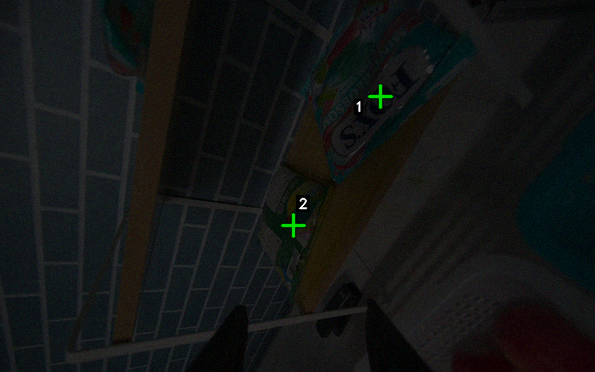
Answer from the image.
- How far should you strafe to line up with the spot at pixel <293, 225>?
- The side-to-side move that centers the gripper on the spot at pixel <293, 225> is 0.3 in to the left.
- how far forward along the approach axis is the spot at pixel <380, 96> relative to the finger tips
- Ignoring sideways offset, the spot at pixel <380, 96> is ahead of the fingertips along the gripper's axis by 5.0 in.
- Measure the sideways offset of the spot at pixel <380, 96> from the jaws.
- To be in line with the spot at pixel <380, 96>, the fingertips should slide 2.6 in to the right.
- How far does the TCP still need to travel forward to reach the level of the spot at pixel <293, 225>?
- In the pointing direction, the distance still to close between the jaws and the spot at pixel <293, 225> is 5.7 in.
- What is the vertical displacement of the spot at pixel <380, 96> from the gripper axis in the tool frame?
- The TCP, moving up or down in the tool frame to center on the spot at pixel <380, 96>, needs to go 3.0 in up.
